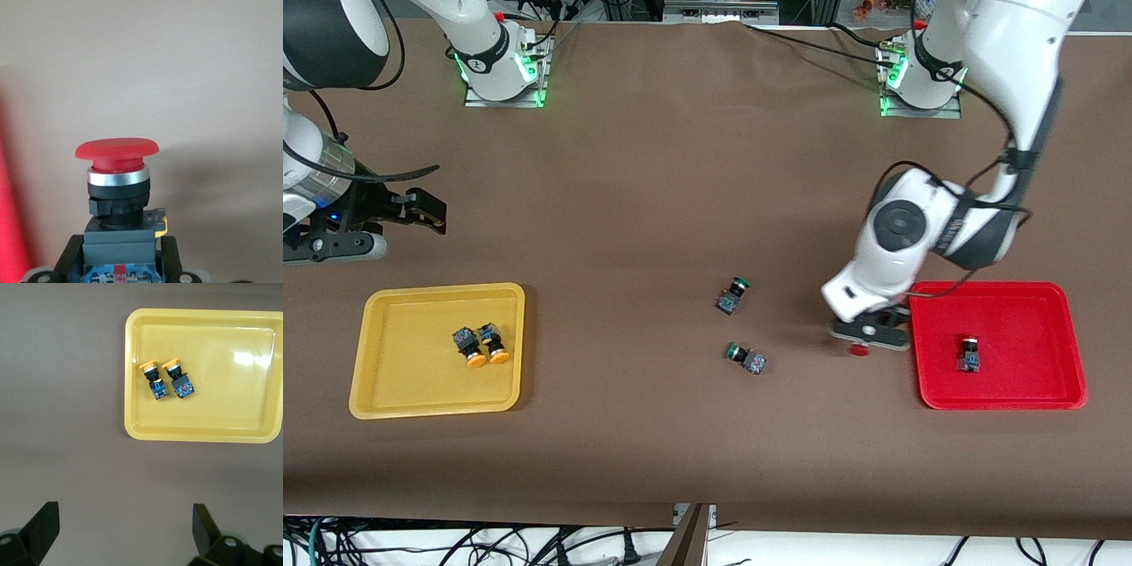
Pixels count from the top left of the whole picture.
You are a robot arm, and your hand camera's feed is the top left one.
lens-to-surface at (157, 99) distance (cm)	25.7
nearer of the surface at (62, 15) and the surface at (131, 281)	surface at (131, 281)
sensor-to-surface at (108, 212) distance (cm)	14.2
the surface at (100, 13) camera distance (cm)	26.1
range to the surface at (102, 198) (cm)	14.4
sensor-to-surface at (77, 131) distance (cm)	26.8
